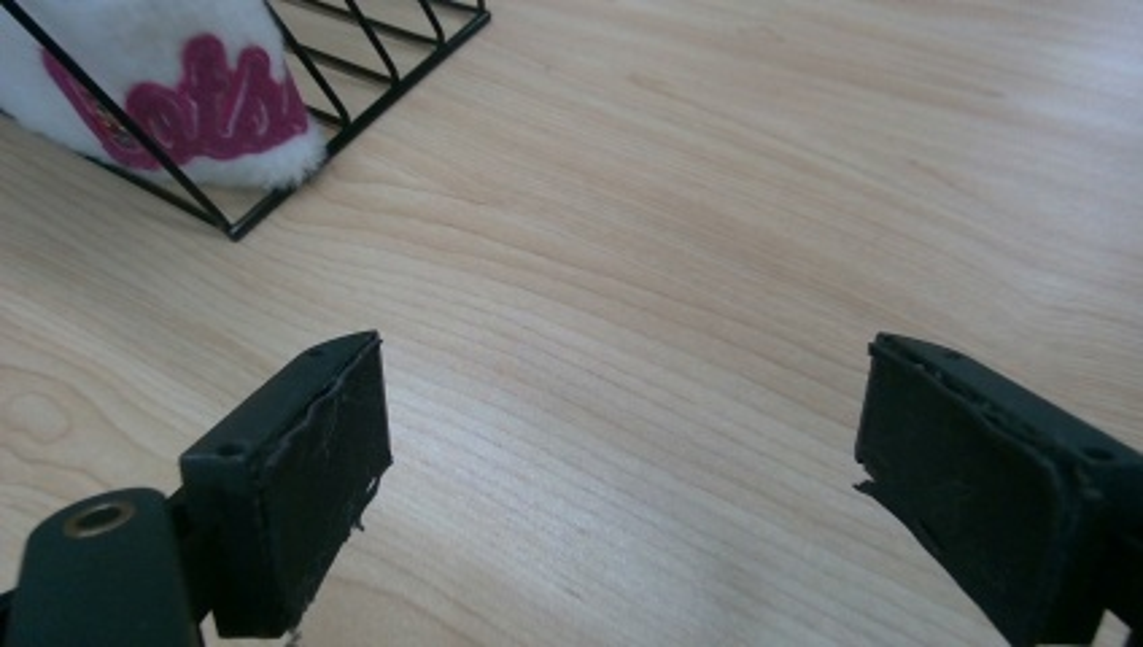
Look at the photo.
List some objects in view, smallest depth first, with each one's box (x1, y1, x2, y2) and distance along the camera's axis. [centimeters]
white plush toy: [0, 0, 323, 189], 18.5 cm
black wire basket: [0, 0, 491, 240], 26.4 cm

